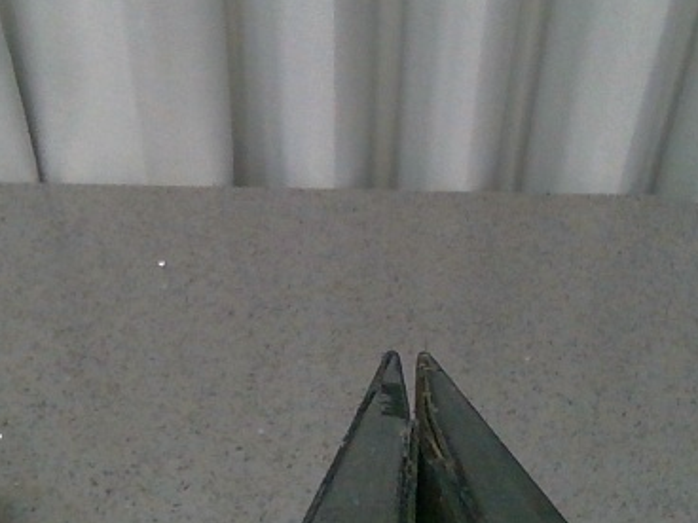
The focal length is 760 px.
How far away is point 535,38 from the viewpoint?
63.5cm

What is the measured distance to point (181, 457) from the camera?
43.6cm

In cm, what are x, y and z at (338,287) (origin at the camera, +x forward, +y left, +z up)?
(56.3, 0.8, -1.8)

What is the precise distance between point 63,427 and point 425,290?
0.864 feet

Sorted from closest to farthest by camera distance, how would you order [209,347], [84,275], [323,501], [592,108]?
1. [323,501]
2. [209,347]
3. [84,275]
4. [592,108]

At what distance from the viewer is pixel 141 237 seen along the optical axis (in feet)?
1.983

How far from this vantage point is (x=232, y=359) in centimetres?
50.0

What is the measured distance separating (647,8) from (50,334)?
0.511 m

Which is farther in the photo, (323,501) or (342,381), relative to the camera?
(342,381)

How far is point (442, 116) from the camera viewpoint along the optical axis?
65.6 centimetres

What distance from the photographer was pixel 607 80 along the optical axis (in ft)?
2.076

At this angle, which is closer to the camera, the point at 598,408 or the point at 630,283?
the point at 598,408

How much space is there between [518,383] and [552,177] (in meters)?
0.278

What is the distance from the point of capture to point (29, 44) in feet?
1.957

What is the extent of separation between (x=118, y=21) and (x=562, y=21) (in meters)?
0.362

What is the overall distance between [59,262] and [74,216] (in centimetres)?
6.3

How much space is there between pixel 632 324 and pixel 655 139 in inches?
8.99

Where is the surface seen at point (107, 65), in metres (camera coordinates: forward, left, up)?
(0.596, 0.196, 0.159)

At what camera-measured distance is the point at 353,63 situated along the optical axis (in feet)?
2.038

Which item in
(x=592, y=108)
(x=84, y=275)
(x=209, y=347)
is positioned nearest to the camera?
(x=209, y=347)

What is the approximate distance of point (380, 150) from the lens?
2.272 ft

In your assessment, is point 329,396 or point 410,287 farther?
point 410,287

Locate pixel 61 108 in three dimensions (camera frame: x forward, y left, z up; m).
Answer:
(0.630, 0.246, 0.131)
